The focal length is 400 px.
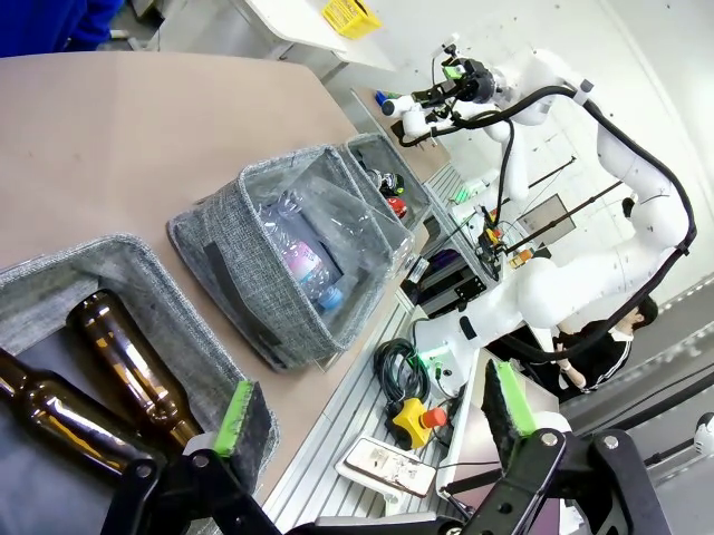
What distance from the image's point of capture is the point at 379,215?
0.737 m

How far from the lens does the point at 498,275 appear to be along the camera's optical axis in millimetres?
2244

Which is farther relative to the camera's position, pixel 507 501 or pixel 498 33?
pixel 498 33

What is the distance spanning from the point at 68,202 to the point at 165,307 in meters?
0.164

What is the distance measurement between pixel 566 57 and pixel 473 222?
73.80 inches

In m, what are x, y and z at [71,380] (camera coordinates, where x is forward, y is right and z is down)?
(0.262, -0.231, 0.087)

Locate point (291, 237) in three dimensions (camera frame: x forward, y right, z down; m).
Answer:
(0.593, -0.098, -0.052)

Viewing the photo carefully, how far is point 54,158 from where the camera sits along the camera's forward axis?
33.2 centimetres

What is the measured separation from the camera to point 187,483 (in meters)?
0.087

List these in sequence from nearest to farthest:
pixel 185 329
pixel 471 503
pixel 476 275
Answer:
pixel 185 329 → pixel 471 503 → pixel 476 275

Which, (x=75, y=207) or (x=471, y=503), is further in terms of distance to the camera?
(x=471, y=503)

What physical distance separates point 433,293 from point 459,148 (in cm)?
139.4

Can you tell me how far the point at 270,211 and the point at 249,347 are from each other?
0.225 metres

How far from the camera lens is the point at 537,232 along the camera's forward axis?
2.780m

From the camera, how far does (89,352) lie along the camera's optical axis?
0.284 m

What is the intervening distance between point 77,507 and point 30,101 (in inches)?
16.71

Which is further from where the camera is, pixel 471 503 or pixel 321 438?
pixel 471 503

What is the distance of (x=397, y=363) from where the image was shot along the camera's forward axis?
879mm

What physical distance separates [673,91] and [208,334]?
12.211ft

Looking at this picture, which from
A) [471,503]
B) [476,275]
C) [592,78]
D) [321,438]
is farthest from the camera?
[592,78]

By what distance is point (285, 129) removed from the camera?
750 mm

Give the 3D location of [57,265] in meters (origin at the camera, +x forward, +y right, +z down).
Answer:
(0.238, -0.218, -0.005)

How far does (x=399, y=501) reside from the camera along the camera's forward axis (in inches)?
23.17
